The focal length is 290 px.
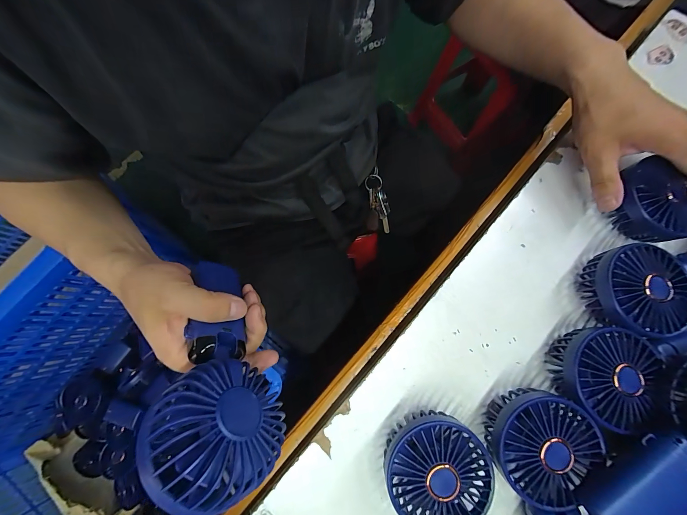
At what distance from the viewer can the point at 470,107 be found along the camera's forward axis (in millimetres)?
1271

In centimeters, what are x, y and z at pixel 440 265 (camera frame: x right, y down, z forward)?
(11.5, 0.9, 34.0)

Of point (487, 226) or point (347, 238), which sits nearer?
point (487, 226)

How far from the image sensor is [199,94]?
24.0 centimetres

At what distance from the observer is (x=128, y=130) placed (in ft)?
0.802

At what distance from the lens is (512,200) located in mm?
331

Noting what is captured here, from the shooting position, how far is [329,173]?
16.32 inches

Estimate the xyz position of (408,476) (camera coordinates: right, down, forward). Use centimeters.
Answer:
(5.2, 17.7, 23.3)

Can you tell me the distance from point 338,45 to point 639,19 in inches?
18.85

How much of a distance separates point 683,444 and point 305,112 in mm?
444

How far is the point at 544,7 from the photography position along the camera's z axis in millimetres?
305

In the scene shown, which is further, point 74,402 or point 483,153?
point 483,153

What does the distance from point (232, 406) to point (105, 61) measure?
243mm

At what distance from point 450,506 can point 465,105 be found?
57.09 inches

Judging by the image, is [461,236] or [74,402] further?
[74,402]

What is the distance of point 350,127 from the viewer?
15.18 inches

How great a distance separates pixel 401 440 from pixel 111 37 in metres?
0.354

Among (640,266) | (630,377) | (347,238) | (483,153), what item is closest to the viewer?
(630,377)

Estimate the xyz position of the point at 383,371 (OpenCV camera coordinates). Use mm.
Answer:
(40, 115, 290)

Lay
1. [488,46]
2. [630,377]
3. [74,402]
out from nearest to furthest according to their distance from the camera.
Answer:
1. [630,377]
2. [488,46]
3. [74,402]

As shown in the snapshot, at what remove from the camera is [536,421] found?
0.243 m

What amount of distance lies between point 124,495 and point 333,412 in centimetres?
81.9

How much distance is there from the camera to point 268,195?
0.407m
